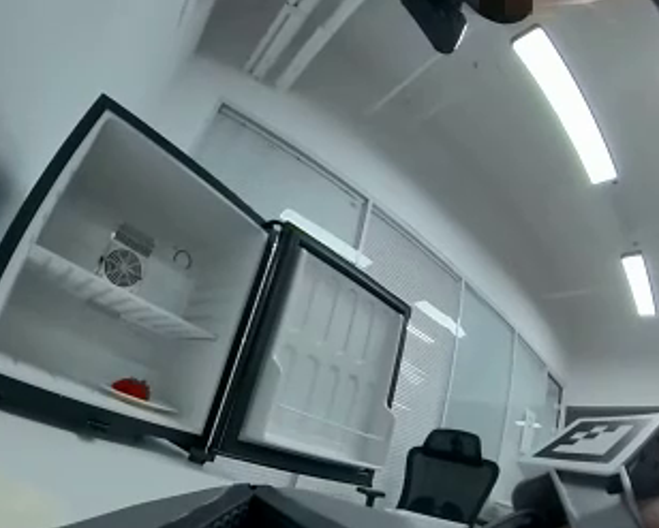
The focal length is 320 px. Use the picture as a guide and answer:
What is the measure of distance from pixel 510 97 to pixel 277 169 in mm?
2087

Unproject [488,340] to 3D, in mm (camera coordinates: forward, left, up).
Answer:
(2875, -1468, -646)

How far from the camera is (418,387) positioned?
7.097 ft

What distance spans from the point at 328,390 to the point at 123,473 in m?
0.433

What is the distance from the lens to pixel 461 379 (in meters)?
2.484

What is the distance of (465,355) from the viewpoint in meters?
2.581

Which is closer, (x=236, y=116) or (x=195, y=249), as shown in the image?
(x=195, y=249)

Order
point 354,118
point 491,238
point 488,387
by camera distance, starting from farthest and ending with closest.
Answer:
point 491,238, point 488,387, point 354,118

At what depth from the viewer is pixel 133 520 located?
58mm

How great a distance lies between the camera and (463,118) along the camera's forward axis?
2836 mm

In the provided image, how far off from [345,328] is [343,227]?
4.631 ft

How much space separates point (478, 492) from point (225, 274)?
1.755 m

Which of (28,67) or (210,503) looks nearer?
(210,503)

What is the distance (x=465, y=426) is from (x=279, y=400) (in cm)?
247.3

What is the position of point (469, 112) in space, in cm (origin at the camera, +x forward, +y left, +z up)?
(277.7, -122.5, 131.4)

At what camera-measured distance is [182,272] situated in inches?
27.93

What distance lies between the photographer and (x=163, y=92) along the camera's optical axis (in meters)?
1.502

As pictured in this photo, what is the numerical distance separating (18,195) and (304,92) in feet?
6.553

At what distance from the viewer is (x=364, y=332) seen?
738 millimetres

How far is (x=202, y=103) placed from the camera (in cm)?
165.4

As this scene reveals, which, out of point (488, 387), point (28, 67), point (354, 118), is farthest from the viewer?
point (488, 387)

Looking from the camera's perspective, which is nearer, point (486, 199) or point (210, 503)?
point (210, 503)

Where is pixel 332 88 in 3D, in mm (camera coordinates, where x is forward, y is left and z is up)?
(2373, -64, 1299)
